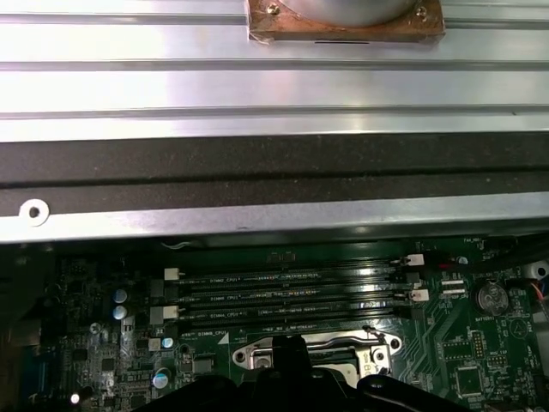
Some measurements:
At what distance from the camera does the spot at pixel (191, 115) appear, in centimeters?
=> It's roughly 24.7 cm from the lens.
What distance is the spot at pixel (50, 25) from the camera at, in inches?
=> I'd say 9.8 in.
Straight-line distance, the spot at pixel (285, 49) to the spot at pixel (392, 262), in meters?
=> Estimated: 0.179 m.
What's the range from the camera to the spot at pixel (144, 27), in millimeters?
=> 257 mm, roughly.
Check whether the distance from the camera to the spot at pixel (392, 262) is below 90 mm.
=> Nope.
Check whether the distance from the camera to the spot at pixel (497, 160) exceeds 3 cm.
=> Yep.
